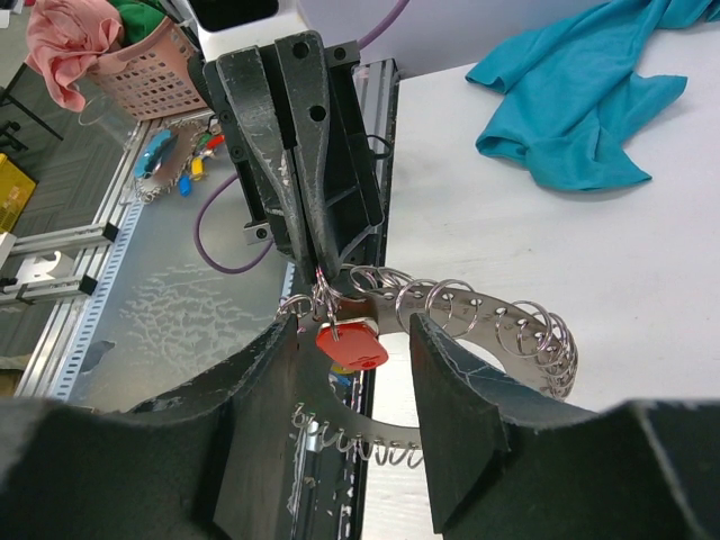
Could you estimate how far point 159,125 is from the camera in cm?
91.5

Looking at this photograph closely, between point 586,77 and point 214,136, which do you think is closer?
point 586,77

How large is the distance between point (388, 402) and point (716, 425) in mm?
464

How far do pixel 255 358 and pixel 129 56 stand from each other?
0.865 m

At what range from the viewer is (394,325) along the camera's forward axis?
0.572 ft

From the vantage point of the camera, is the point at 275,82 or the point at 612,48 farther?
the point at 612,48

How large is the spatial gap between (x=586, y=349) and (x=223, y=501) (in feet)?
1.461

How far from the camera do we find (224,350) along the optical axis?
1.920 feet

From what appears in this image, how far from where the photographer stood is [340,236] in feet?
0.700

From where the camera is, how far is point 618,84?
0.550 meters

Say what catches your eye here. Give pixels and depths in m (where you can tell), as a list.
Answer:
- metal rail [79, 293]: 0.727 m
- pink basket [141, 73]: 0.812 m
- keyring [512, 321]
- red tag [351, 344]: 0.173 m

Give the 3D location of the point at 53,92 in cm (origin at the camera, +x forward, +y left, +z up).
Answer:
(77.5, 54.7, 31.9)

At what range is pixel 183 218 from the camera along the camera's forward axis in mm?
746

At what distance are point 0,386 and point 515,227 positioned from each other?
81.6cm

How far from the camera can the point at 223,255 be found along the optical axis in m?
0.671

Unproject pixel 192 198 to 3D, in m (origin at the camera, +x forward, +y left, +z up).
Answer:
(0.765, 0.292, 0.127)

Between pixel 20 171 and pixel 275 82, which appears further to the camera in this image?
pixel 20 171

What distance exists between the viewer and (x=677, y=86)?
1.626 ft
